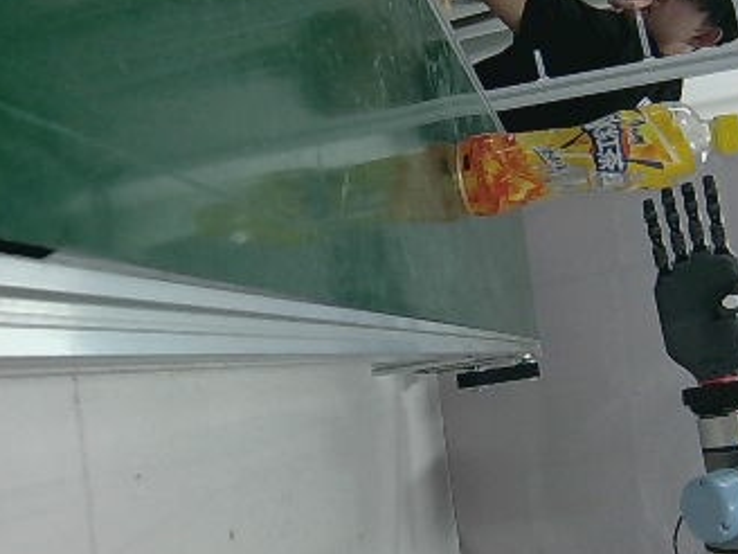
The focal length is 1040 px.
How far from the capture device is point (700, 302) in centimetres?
122.8

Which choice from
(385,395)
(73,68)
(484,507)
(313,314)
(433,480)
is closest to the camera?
(73,68)

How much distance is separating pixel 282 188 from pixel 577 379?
137.8cm

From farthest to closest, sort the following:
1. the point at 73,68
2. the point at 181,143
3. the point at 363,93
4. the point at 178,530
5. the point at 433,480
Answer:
the point at 433,480
the point at 178,530
the point at 363,93
the point at 181,143
the point at 73,68

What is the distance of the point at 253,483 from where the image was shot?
0.84 metres

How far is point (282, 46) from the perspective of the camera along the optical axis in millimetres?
379

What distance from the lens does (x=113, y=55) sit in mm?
237

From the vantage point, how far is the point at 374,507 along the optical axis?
1.20m

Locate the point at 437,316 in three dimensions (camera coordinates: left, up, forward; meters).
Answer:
(-0.043, -0.025, 0.652)

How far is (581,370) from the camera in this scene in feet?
5.46

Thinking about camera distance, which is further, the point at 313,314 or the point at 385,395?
the point at 385,395

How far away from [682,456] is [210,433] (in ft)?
3.48

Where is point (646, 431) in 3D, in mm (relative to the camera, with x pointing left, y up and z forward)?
(-440, -244, 1637)

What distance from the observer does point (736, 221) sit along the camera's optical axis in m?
1.64

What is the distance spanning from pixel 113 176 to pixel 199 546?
1.775ft

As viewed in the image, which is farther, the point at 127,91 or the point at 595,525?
the point at 595,525

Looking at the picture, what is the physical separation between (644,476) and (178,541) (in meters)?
1.11

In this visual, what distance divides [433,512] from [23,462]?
42.11 inches

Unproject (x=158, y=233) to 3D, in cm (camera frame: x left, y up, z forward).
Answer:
(5.0, 1.0, 24.9)

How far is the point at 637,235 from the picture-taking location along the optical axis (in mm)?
1661

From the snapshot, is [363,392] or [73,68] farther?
[363,392]

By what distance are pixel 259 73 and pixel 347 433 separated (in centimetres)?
82.6

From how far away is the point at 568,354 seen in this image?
1672 mm
